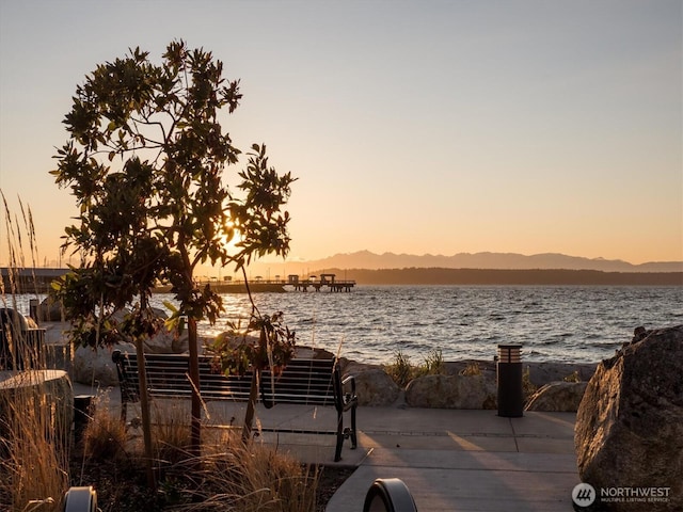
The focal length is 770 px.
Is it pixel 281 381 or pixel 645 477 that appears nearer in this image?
pixel 645 477

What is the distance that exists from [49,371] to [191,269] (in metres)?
2.40

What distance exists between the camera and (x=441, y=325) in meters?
61.3

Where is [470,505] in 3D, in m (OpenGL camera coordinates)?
(0.93, -1.80, -5.52)

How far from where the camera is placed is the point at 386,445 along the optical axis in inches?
293

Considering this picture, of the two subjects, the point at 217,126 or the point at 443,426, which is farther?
the point at 443,426

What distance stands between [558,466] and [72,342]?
410 cm

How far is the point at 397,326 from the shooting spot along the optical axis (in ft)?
193

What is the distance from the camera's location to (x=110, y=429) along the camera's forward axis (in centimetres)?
662

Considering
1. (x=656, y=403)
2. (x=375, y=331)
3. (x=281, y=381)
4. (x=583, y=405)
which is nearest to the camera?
(x=656, y=403)

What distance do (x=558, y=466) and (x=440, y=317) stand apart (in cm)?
6751

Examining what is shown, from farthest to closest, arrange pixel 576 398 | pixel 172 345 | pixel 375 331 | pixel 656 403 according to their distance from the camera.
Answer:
pixel 375 331
pixel 172 345
pixel 576 398
pixel 656 403

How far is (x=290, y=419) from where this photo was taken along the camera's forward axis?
8945 millimetres

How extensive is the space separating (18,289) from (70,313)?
0.84 metres

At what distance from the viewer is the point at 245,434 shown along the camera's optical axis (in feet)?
17.7

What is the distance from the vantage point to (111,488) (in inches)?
229

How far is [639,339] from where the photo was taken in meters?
5.58

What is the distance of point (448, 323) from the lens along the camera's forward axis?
210 ft

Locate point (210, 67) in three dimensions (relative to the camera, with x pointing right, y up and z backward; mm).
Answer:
(-1017, 1465, -5961)

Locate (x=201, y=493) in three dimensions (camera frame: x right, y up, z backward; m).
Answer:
(-0.97, -1.65, -5.31)

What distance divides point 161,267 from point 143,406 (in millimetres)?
1065

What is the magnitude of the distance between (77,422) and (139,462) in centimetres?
108

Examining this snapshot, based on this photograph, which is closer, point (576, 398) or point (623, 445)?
point (623, 445)
